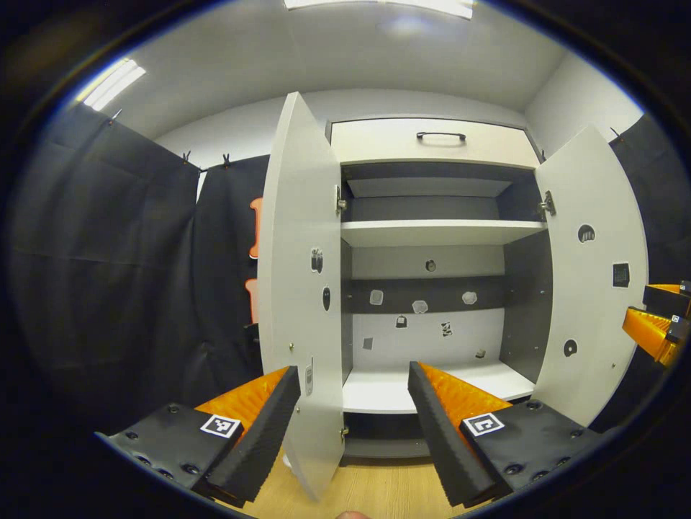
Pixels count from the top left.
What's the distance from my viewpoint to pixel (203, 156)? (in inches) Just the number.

37.2

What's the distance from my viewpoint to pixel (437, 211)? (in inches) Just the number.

19.1

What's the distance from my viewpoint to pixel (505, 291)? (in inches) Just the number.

17.2

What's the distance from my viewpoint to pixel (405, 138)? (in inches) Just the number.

12.4

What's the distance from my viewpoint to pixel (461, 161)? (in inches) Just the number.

11.9

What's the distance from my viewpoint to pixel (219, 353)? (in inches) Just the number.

27.7

